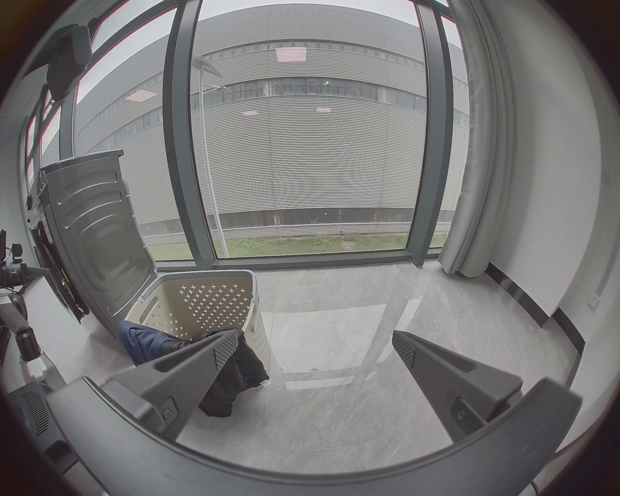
- the glossy floor at (361, 290) range from camera: 36 inches
- measured depth of the spot at pixel (323, 167): 36 inches
- farther object (the spot at pixel (317, 341) | the spot at pixel (375, 129)): the spot at pixel (375, 129)
- depth at the spot at pixel (322, 394): 18 inches
